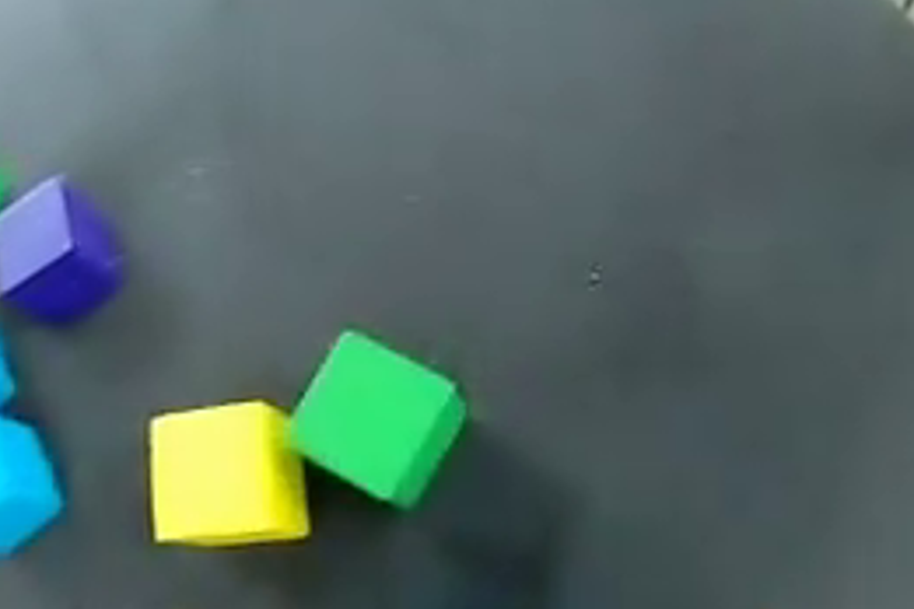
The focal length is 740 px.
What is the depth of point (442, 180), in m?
0.214
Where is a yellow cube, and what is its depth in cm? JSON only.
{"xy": [222, 463], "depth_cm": 16.6}
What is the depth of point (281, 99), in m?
0.230
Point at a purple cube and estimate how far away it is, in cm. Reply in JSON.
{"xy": [50, 246], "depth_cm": 18.9}
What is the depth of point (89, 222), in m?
0.207
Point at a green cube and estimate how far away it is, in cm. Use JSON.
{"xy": [379, 418], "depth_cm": 16.5}
